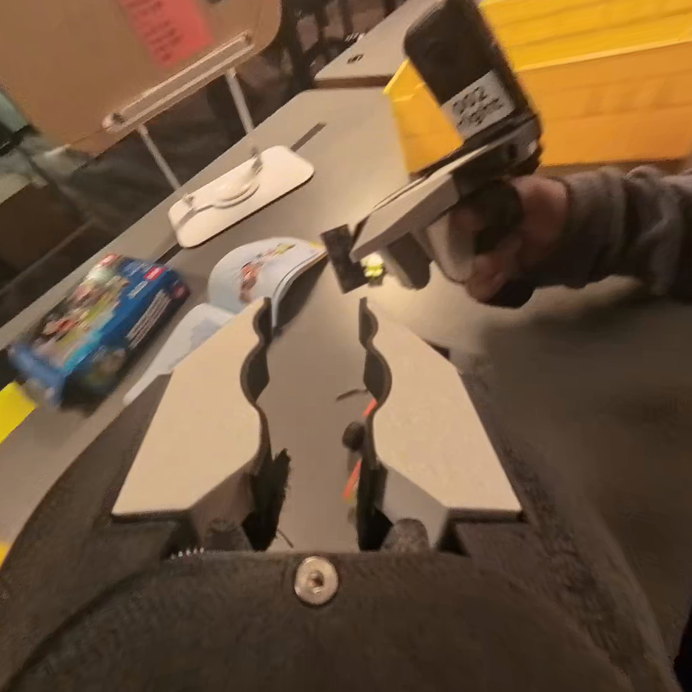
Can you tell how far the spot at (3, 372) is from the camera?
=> 43.6 cm
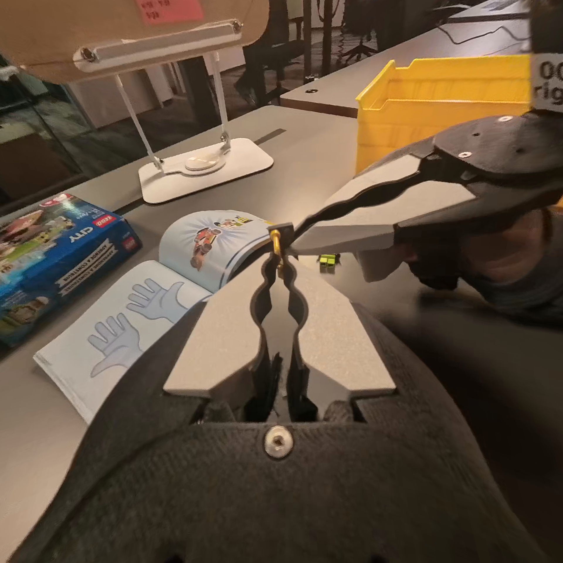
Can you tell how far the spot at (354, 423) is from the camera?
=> 5.4 cm
